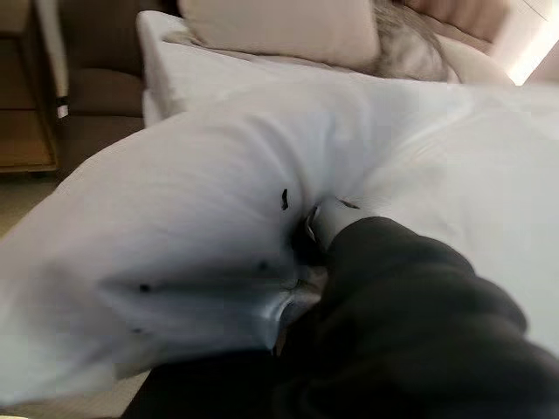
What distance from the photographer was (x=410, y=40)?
79.9cm

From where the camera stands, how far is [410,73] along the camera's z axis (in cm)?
81.1

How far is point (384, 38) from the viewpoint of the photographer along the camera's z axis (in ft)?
2.570
